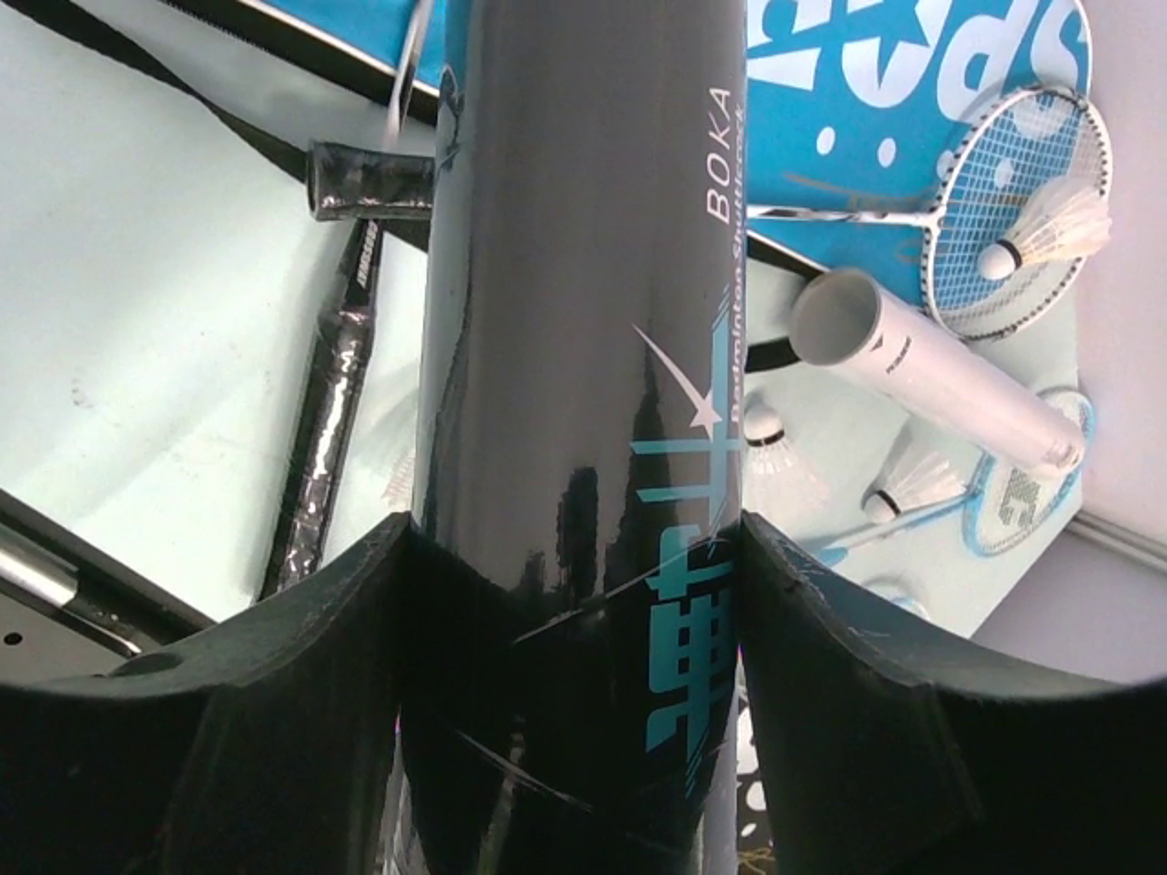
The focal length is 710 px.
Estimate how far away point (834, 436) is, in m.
0.573
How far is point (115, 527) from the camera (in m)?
0.313
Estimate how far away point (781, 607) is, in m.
0.106
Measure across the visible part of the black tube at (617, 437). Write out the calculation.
Physical size: about 5.7 cm
Opposite edges: (420, 435), (739, 439)
Apparent size = sqrt((739 - 420)^2 + (439 - 435)^2) = 319 px
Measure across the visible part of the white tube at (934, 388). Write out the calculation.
Physical size: about 5.9 cm
Opposite edges: (921, 416), (959, 341)
Apparent size = sqrt((959 - 921)^2 + (416 - 341)^2) = 84 px
